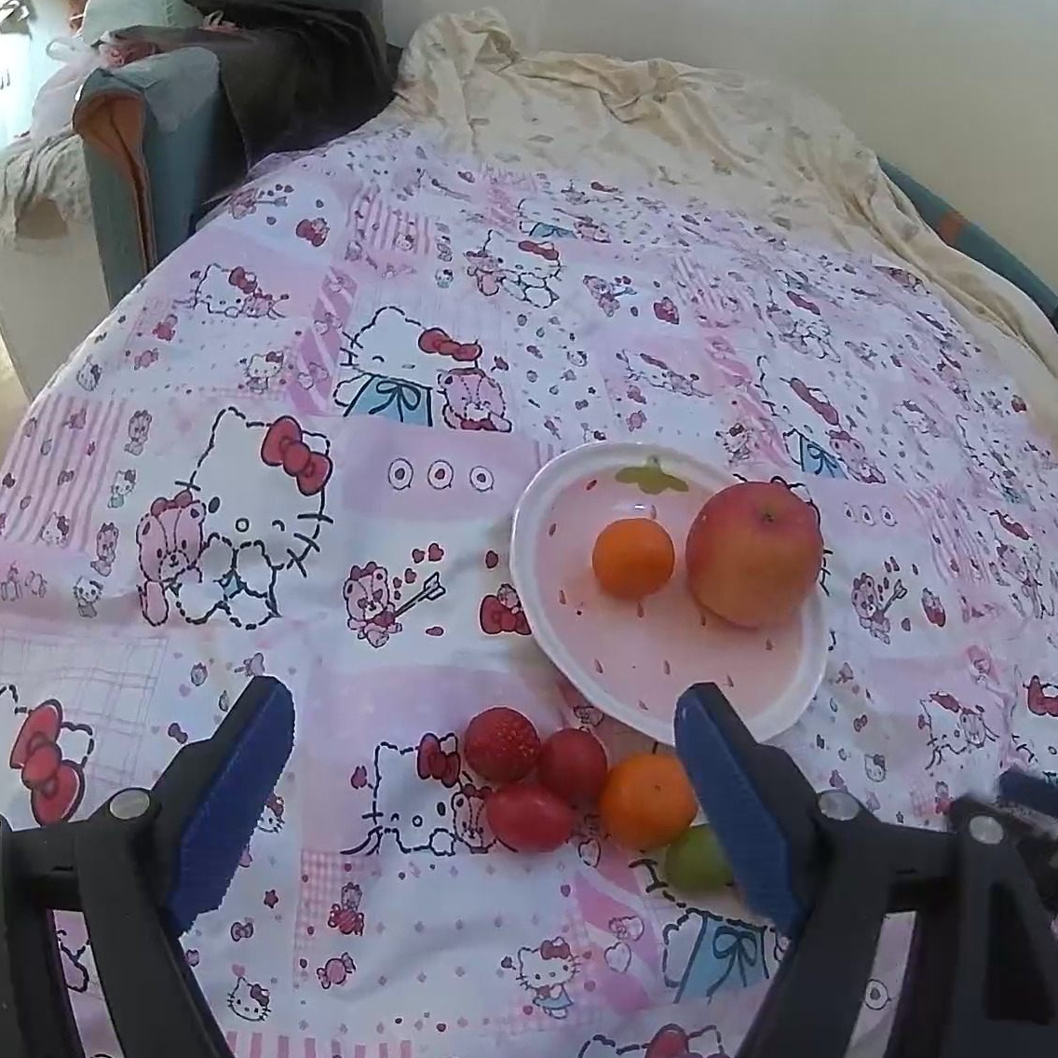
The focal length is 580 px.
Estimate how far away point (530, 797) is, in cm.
21.1
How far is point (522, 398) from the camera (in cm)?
37.0
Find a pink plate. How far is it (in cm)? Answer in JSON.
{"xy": [665, 683], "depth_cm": 28.2}
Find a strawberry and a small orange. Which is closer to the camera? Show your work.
Strawberry: pixel (501, 743), depth ≈ 22.0 cm
Small orange: pixel (632, 556), depth ≈ 28.6 cm
Compare the depths: 22.0 < 28.6
Closer: strawberry
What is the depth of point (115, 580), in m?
0.24
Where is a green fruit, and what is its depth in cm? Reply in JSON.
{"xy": [695, 857], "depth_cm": 19.7}
